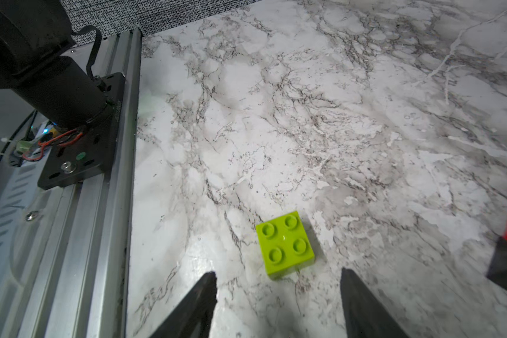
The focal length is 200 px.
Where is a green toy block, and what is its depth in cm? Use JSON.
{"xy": [286, 249], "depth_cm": 13.2}
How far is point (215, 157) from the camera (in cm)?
21.0
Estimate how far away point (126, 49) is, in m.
0.409
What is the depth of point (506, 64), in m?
0.230
